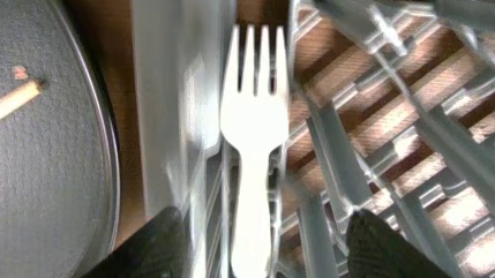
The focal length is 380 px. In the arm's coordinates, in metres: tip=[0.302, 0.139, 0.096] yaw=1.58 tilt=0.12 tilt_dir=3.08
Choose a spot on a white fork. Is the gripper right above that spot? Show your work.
White fork: pixel (253, 106)
Going straight down, the gripper lands at: (265, 122)
Offset right in the image ≈ -0.005 m
Offset up in the image ≈ 0.006 m
Image right, in the arm's axes = (cos(yaw), sin(yaw)) = (cos(1.58), sin(1.58)) = (-0.009, 1.000)
Image up, in the arm's axes = (-sin(yaw), cos(yaw)) = (-1.000, -0.009)
Move = offset right · image right + offset up · image up = -0.005 · (-0.009, 1.000) + 0.006 · (-1.000, -0.009) = (-0.006, -0.005) m
Goal = tip + move = (0.302, 0.139) + (-0.006, -0.005) = (0.296, 0.134) m
Distance to move = √((-0.006)² + (-0.005)²) = 0.008 m
Lined up (within 0.02 m)? 0.008 < 0.02, so yes
